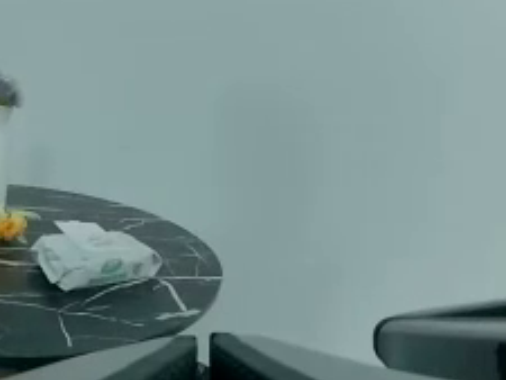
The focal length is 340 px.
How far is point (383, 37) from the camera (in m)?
0.836
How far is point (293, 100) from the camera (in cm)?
90.6
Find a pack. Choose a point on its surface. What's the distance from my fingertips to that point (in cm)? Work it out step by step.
Where the fingertips would meet: pixel (228, 335), depth ≈ 11.0 cm
Pack: pixel (93, 257), depth ≈ 48.1 cm
Ahead = object depth − fingertip depth = 48.1 − 11.0 = 37.1 cm
Right of the fingertips ≈ -17.3 cm
Down from the fingertips ≈ 6.2 cm
Total distance = √(ahead² + right² + down²) = √(37.1² + (-17.3)² + 6.2²) = 41.4 cm
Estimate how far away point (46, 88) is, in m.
1.077
